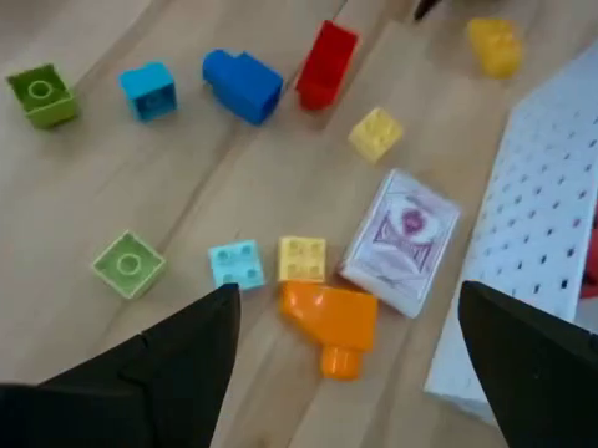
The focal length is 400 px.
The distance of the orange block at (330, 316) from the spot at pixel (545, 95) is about 27 cm.
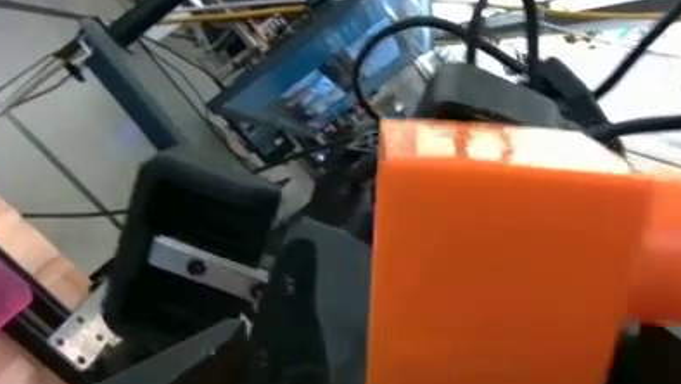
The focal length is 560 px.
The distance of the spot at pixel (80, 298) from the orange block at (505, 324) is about 74 cm.
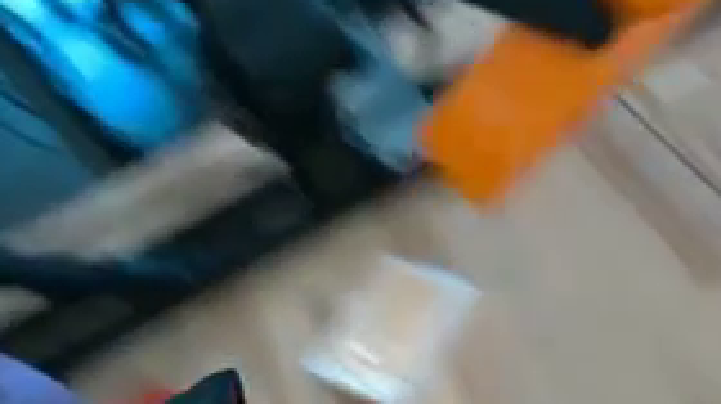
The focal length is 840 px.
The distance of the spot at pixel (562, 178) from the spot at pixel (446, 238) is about 9 cm.
